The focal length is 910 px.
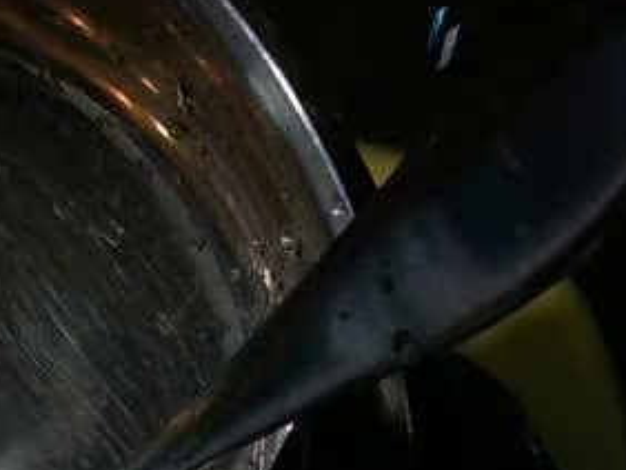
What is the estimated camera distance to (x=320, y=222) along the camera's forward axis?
0.09 meters

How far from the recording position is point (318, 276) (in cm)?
8.2

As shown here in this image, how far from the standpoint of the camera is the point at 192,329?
12.5cm

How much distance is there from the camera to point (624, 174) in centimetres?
6.7

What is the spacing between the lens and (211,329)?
12.3 centimetres

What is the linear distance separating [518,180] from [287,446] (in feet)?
0.10

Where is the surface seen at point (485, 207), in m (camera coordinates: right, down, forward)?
(0.014, -0.002, 0.072)

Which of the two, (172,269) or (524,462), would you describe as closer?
(524,462)

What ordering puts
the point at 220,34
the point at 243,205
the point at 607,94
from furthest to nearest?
the point at 243,205 → the point at 220,34 → the point at 607,94

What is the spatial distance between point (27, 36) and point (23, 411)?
55 mm

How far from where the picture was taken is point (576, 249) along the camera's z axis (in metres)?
0.07

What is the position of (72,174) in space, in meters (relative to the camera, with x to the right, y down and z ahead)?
(-0.035, -0.009, 0.133)

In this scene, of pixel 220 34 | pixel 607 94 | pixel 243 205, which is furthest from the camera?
pixel 243 205

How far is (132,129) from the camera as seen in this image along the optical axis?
0.12 meters

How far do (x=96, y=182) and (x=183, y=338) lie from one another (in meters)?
0.03

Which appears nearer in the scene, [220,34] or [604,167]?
[604,167]

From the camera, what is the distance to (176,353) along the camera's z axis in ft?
0.41

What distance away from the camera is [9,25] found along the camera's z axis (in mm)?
127

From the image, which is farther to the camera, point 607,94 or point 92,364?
point 92,364

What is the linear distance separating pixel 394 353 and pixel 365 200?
0.02 m

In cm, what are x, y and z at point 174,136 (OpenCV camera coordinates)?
(-1.8, -1.3, 12.0)
